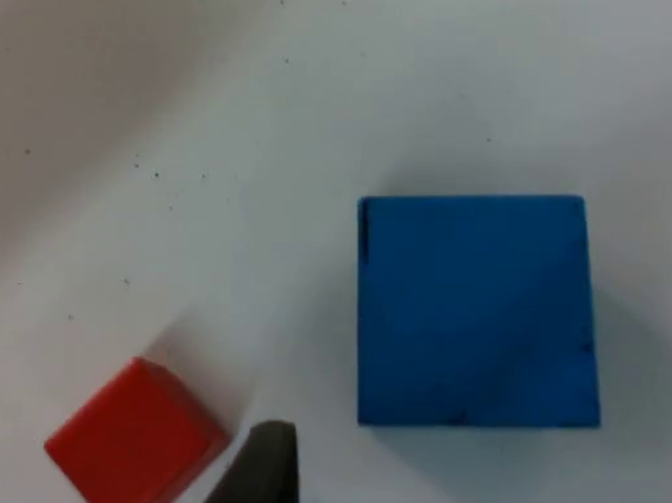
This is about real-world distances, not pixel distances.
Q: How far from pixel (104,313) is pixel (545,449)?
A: Roughly 13 cm in a straight line.
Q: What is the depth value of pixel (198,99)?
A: Roughly 24 cm.
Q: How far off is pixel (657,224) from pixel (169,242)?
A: Close to 14 cm.
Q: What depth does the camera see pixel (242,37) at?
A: Looks like 24 cm.
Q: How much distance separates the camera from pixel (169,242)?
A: Maybe 23 cm.
